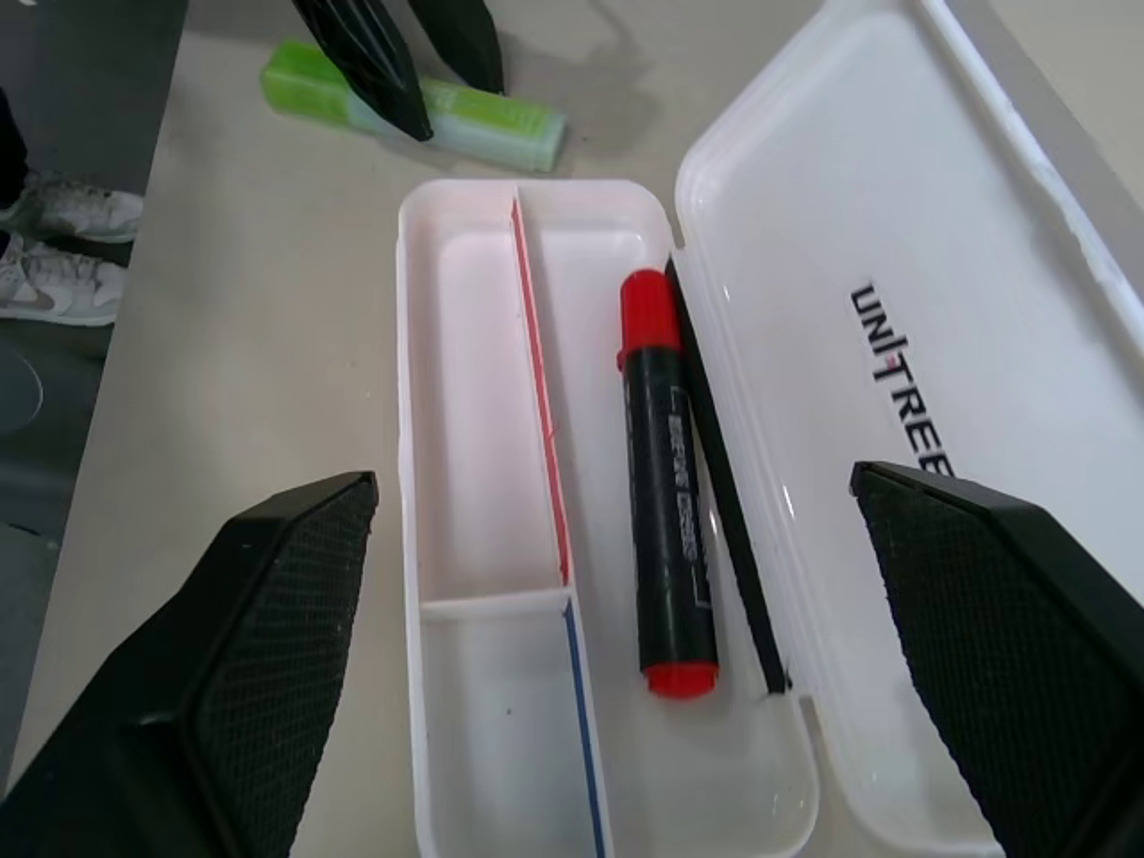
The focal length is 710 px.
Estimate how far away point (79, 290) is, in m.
0.960
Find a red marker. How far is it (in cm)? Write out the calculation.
Position in the image: (665, 488)
Edges: (629, 488), (696, 481)
Size in pixels = √((696 - 629)² + (488 - 481)²) = 67 px
Actual size ≈ 1.9 cm
Depth = focal length · actual size / size in pixels = 710 · 1.9 / 67 = 20.1 cm
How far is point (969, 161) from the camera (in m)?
0.156
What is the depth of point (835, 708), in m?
0.174
